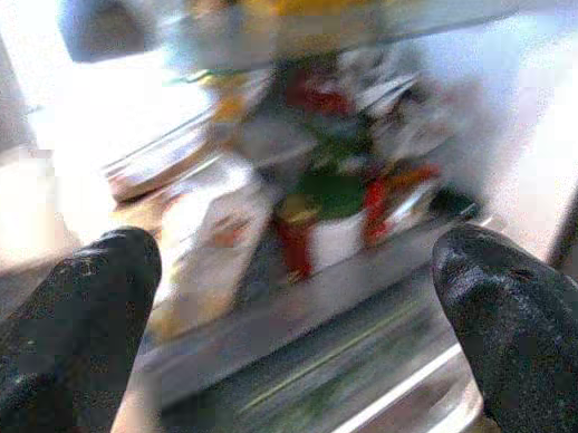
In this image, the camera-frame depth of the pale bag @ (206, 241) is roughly 41.8 cm.
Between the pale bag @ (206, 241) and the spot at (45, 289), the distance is 35.2 cm.
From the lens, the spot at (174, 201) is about 43.1 cm away.
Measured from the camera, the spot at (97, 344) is 6.7 cm away.
